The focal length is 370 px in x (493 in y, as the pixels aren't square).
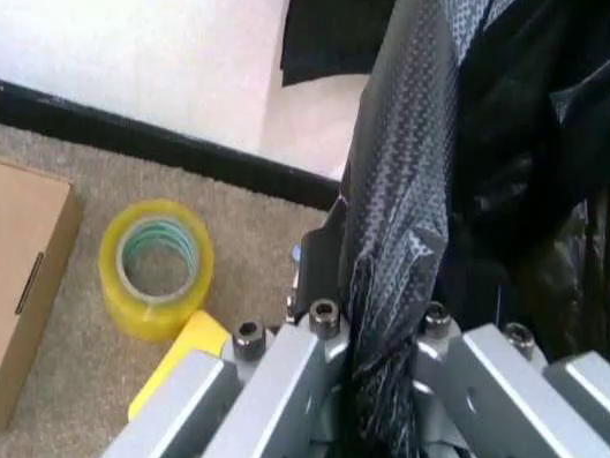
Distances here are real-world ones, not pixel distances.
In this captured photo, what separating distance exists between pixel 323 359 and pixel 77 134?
529mm

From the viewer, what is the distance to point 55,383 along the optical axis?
0.393m

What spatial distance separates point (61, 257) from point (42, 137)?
0.152 meters

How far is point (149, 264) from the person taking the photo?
47.7cm

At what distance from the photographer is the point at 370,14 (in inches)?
14.47

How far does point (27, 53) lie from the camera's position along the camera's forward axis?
438 millimetres

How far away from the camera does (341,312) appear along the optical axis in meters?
0.097

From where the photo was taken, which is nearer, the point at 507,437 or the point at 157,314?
the point at 507,437

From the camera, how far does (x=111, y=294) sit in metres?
0.417

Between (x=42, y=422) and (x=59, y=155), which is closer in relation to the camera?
(x=42, y=422)

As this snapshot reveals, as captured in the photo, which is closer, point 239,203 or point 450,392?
point 450,392

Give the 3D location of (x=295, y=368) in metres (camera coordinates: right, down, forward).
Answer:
(-0.002, 0.021, 0.075)

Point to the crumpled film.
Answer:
(390,325)

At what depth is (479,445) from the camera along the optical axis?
0.077m

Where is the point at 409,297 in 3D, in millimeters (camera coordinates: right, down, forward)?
(25, 12, 88)

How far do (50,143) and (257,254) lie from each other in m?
0.290

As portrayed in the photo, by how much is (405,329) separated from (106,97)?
49.9 cm

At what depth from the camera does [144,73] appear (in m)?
0.457
